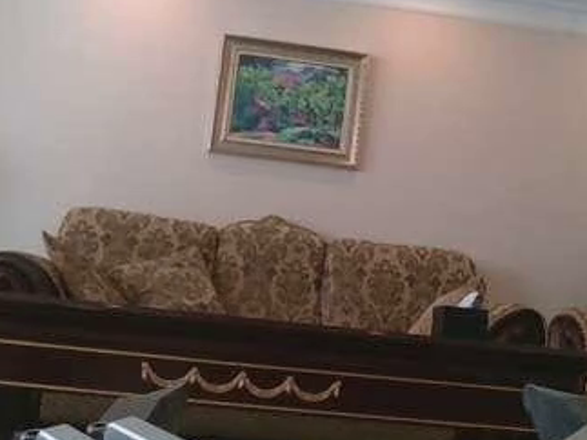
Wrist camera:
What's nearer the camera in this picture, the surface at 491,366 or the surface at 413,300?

surface at 491,366

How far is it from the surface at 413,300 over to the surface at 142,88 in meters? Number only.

1.84

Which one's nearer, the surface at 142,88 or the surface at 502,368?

surface at 502,368

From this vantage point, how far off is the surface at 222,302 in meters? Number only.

3.30

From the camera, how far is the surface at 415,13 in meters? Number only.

4.08

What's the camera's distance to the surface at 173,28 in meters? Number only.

3.97

